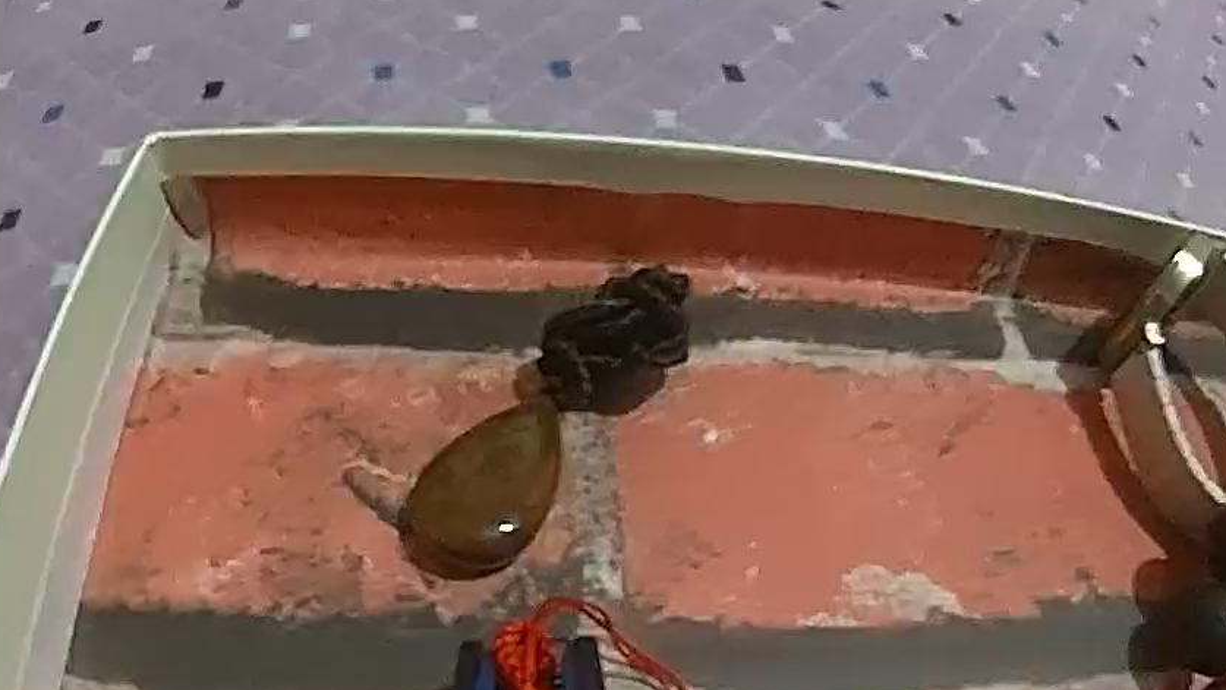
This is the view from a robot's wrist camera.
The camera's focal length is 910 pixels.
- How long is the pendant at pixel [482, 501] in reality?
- ~1.5 inches
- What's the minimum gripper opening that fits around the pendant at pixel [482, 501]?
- ~0.9 inches
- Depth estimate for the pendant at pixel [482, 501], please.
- ~6.4 inches
